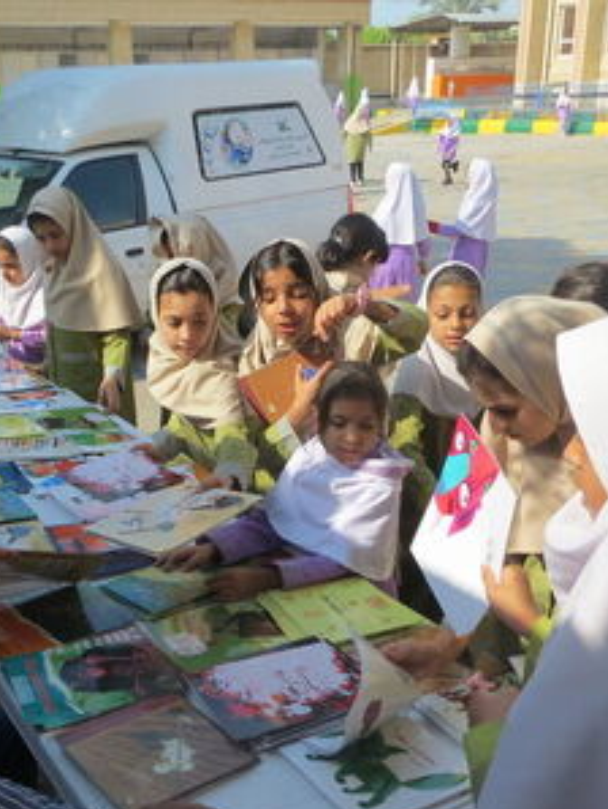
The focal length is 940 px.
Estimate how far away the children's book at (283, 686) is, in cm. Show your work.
Opposite edges: (199, 710), (356, 668)
True size ≈ 30.0 cm
Apparent size = √((356 - 199)² + (710 - 668)²) = 163 px
Distance = focal length · true size / apparent size = 940 · 30.0 / 163 = 173.0 cm
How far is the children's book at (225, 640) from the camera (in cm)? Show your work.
Opposite edges: (160, 648), (270, 615)
True size ≈ 23.9 cm
Apparent size = √((270 - 160)² + (648 - 615)²) = 115 px
Distance = focal length · true size / apparent size = 940 · 23.9 / 115 = 195.4 cm
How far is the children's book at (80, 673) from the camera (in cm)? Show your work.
Opposite edges: (13, 699), (170, 658)
True size ≈ 31.1 cm
Apparent size = √((170 - 13)² + (699 - 658)²) = 162 px
Distance = focal length · true size / apparent size = 940 · 31.1 / 162 = 180.5 cm
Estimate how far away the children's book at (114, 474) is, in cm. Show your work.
Opposite edges: (67, 479), (173, 475)
True size ≈ 32.3 cm
Apparent size = √((173 - 67)² + (479 - 475)²) = 106 px
Distance = focal length · true size / apparent size = 940 · 32.3 / 106 = 286.4 cm
